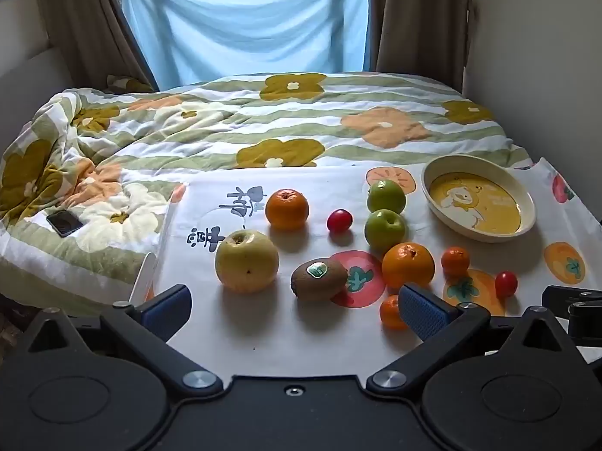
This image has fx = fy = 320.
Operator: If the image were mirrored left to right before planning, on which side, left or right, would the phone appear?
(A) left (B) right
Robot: B
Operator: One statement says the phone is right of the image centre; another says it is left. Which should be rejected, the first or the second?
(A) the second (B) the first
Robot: B
